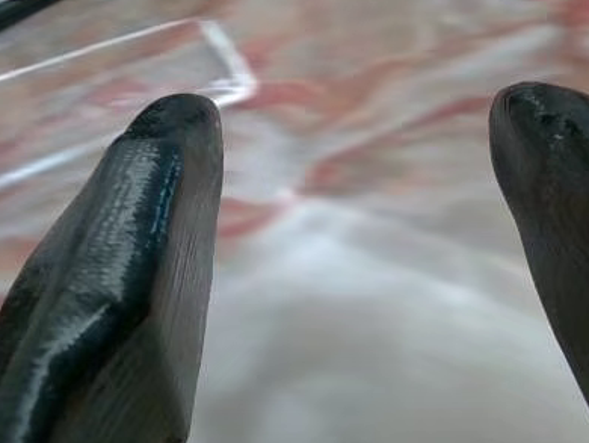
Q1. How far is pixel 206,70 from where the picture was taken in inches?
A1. The camera is 12.5 inches from pixel 206,70.

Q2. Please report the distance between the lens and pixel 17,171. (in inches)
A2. Somewhere near 10.5 inches.

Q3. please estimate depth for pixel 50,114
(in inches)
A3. About 12.2 inches from the camera.

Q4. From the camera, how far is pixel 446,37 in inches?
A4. I'd say 11.5 inches.

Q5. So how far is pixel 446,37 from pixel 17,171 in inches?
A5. roughly 8.2 inches

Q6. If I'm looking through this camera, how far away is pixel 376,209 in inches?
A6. 7.9 inches.

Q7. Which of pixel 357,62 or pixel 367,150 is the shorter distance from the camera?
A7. Pixel 367,150 is closer to the camera.

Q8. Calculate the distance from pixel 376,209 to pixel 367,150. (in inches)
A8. It comes to 1.4 inches.

